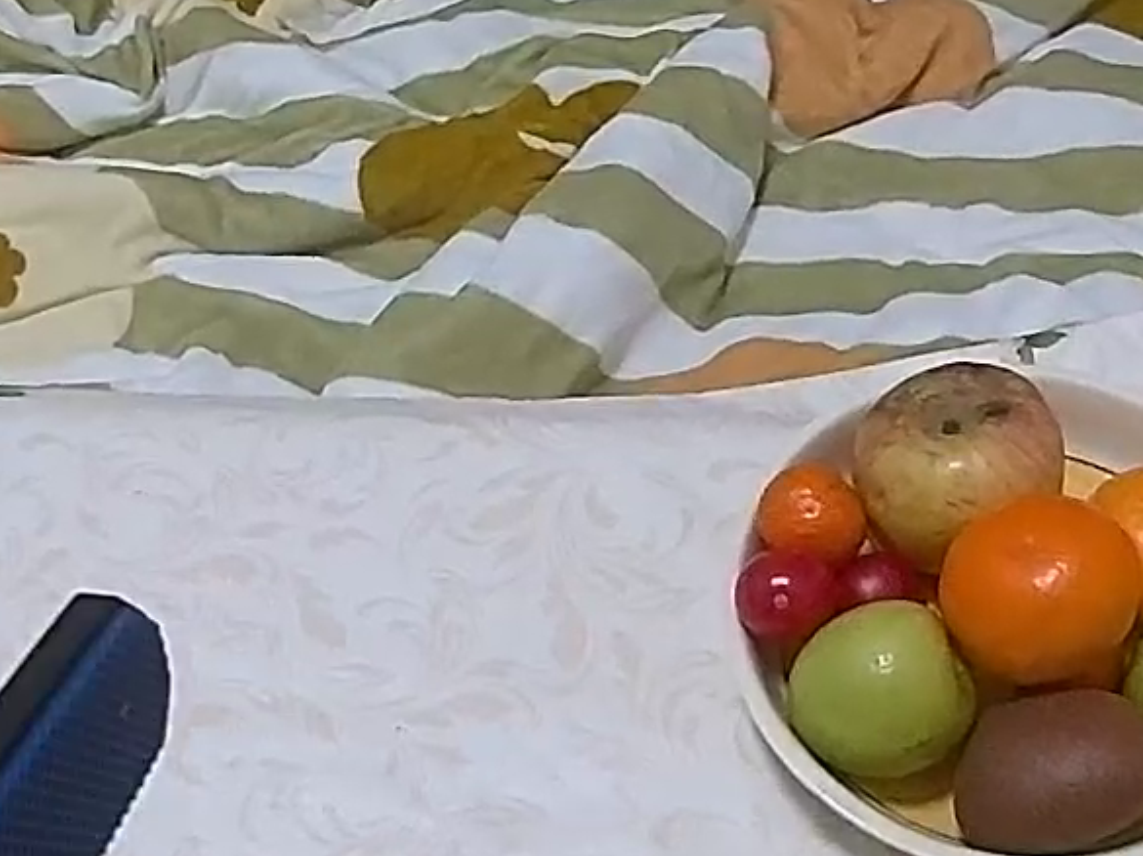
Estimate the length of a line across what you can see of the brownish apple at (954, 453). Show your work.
Actual size ≈ 6.8 cm
Opposite edges: (866, 511), (1041, 397)
Size in the image = √((1041 − 866)² + (511 − 397)²) = 209 px
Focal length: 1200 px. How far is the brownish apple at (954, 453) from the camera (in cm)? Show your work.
Depth = focal length × actual size / size in the image = 1200 × 6.8 / 209 = 39.0 cm
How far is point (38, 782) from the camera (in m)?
0.08
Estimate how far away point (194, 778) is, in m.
0.35
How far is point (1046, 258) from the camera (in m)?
0.79
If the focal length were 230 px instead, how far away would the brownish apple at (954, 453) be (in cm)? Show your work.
Depth = focal length × actual size / size in the image = 230 × 6.8 / 209 = 7.5 cm
